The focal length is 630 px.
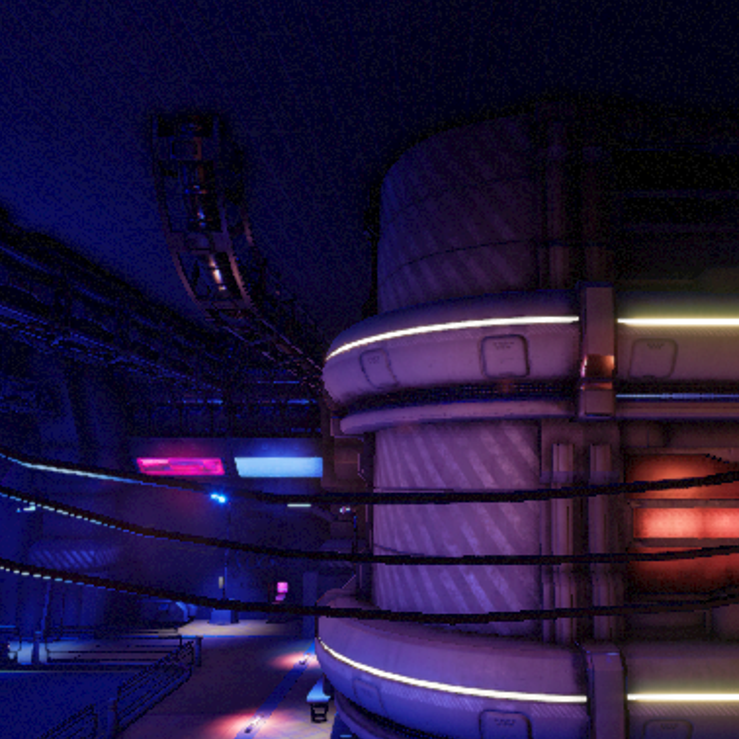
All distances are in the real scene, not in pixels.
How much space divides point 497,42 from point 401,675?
8562mm

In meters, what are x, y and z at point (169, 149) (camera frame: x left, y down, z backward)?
(3.12, -3.50, -10.88)

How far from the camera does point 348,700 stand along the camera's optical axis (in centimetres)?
992

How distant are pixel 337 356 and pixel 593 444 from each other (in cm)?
433

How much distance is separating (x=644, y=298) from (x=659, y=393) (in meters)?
1.31

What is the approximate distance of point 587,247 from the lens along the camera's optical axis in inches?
341

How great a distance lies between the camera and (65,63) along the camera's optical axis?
32.3 ft

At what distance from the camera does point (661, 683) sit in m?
6.99

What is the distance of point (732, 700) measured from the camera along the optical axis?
6823mm

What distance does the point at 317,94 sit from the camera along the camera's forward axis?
32.9 feet

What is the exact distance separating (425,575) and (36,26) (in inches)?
357

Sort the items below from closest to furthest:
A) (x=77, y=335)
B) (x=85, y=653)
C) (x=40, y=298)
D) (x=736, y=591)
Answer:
1. (x=736, y=591)
2. (x=40, y=298)
3. (x=77, y=335)
4. (x=85, y=653)

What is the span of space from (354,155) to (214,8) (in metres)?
3.75

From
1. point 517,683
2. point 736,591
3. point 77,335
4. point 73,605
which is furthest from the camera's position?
point 73,605

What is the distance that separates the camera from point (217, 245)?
37.1 ft

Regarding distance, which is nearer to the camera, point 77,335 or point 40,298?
point 40,298

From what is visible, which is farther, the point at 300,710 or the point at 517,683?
the point at 300,710

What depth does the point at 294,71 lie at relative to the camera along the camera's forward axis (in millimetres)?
9521

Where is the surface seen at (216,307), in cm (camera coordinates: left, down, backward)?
(282, -113, -1258)

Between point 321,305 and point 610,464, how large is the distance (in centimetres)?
1506

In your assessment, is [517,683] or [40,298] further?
[40,298]

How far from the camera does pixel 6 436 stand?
104 ft

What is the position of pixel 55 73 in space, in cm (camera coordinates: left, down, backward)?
(443, -425, -1011)
